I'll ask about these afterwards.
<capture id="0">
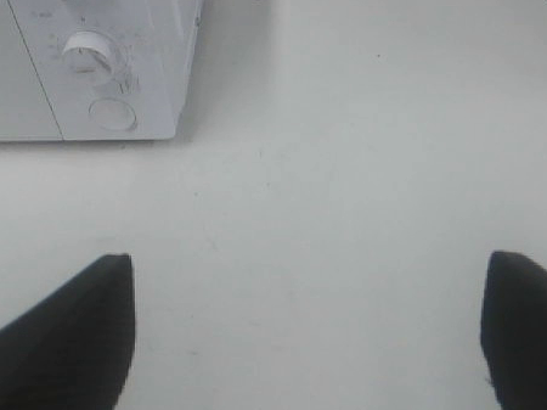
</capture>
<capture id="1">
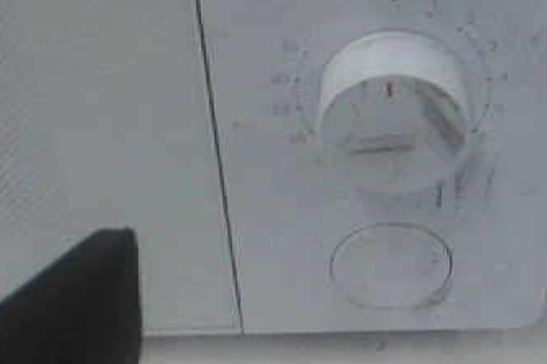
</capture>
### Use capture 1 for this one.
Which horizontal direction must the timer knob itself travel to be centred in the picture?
left

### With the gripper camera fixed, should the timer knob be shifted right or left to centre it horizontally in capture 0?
right

